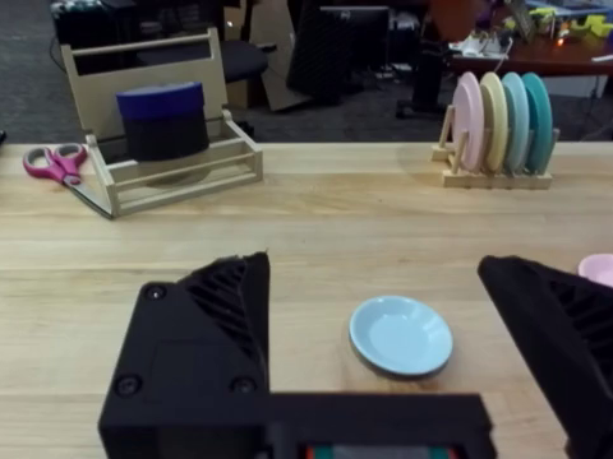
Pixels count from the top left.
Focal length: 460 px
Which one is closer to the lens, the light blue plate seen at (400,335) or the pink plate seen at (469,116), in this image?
I'd say the light blue plate.
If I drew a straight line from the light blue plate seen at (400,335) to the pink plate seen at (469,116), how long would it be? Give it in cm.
Best guess: 29 centimetres.
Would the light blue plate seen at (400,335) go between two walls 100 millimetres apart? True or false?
true
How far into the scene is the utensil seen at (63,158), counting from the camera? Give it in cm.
The depth is 61 centimetres.
